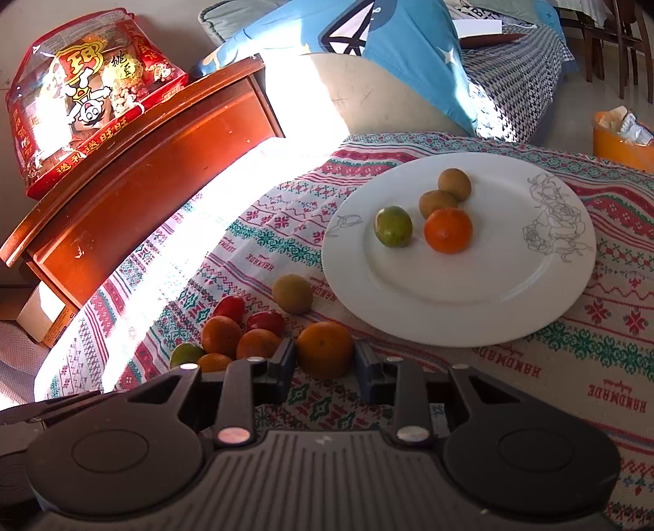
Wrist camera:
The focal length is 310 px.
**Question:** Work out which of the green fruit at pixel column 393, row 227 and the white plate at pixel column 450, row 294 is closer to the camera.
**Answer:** It looks like the white plate is nearer.

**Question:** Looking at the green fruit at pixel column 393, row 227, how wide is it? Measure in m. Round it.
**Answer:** 0.03 meters, roughly.

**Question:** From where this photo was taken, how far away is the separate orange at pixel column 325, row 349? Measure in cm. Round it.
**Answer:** The camera is 13 centimeters from the separate orange at pixel column 325, row 349.

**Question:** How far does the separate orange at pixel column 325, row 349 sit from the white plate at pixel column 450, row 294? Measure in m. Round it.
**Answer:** Best guess: 0.09 meters.

